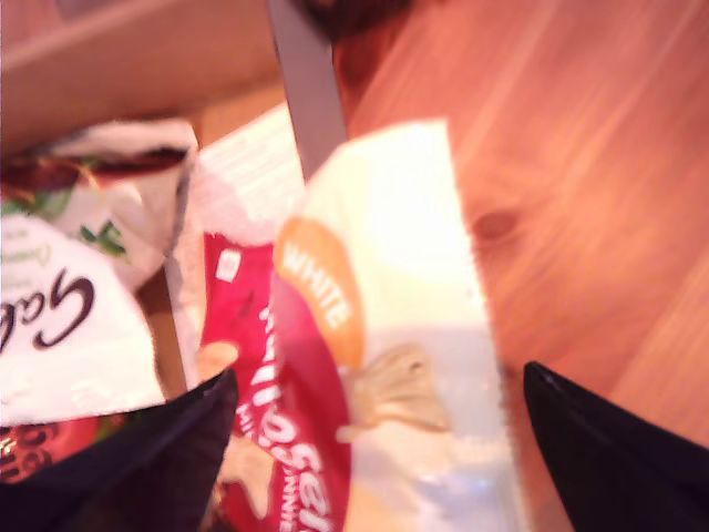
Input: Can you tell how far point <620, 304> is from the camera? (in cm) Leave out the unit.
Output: 17.6
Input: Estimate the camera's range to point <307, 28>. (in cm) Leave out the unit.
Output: 18.6
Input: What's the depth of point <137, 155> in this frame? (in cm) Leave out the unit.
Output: 22.5
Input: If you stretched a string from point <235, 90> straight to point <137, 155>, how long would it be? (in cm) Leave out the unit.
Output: 5.2
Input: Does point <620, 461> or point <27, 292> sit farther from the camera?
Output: point <27, 292>
